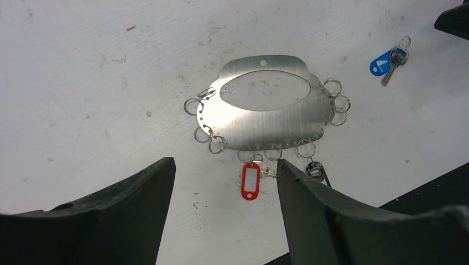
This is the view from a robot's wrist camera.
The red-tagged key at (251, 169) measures 2 cm across.
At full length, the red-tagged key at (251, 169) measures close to 5 cm.
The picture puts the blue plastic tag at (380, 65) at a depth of 30 cm.
